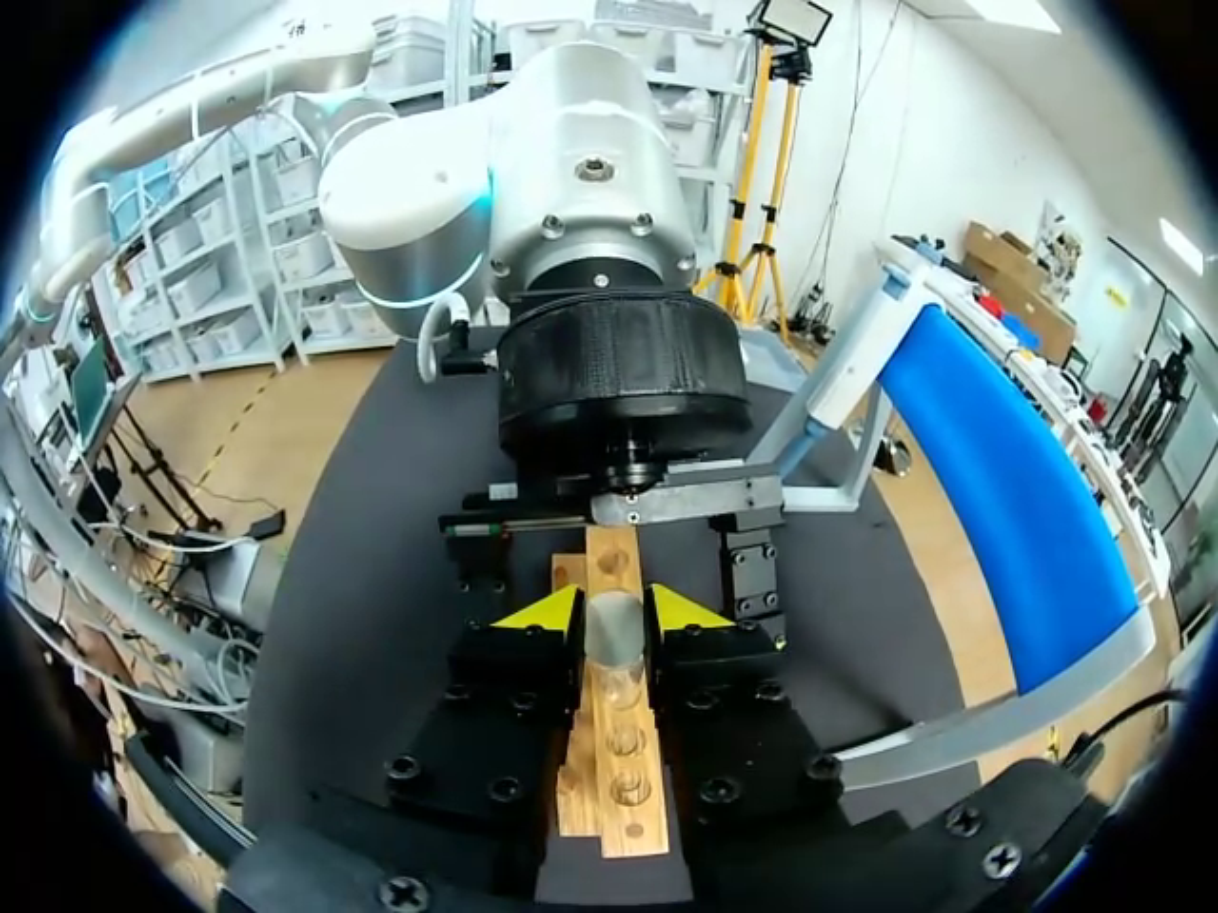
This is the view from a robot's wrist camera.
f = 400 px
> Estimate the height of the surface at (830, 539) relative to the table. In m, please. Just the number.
0.000
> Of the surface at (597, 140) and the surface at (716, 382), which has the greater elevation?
surface at (597, 140)
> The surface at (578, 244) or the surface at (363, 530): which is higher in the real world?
surface at (578, 244)
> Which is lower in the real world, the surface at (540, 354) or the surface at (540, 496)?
surface at (540, 496)
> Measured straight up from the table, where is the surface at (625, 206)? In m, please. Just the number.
0.295
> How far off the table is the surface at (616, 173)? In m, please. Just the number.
0.307
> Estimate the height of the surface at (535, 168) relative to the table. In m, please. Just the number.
0.309
